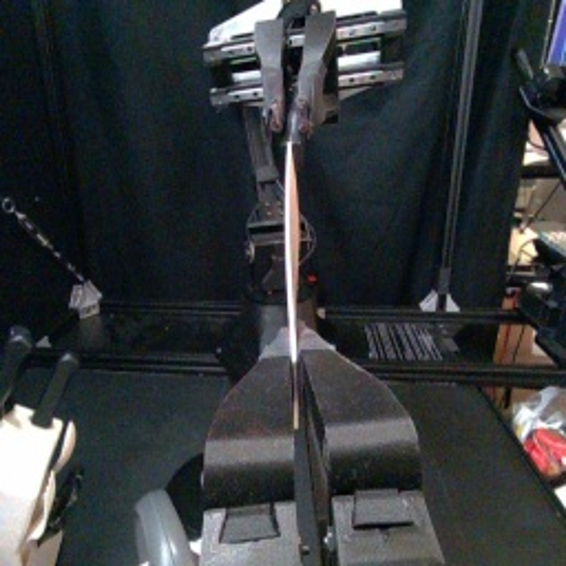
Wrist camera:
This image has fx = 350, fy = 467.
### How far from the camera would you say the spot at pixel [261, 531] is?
Roughly 70 millimetres.

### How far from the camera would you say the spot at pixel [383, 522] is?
Roughly 70 millimetres.

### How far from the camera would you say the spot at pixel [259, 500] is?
Roughly 70 millimetres.

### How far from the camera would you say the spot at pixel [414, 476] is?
Roughly 71 millimetres.

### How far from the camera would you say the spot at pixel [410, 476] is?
Roughly 71 millimetres.

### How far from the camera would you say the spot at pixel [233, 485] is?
Roughly 70 millimetres.

